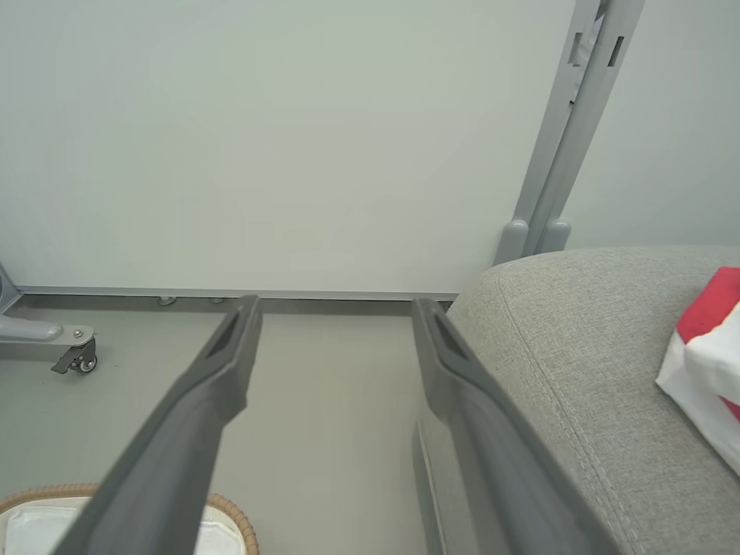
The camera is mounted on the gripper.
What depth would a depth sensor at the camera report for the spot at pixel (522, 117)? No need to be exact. 550 mm.
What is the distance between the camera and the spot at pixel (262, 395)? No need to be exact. 614 mm.
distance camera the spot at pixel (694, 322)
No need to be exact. 247 mm.
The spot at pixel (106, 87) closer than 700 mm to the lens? Yes.
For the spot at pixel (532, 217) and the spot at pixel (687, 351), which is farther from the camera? The spot at pixel (532, 217).
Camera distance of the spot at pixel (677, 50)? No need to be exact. 506 mm.
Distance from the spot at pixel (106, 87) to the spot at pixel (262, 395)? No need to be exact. 515 mm.
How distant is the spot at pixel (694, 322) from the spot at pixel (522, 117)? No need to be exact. 393 mm.
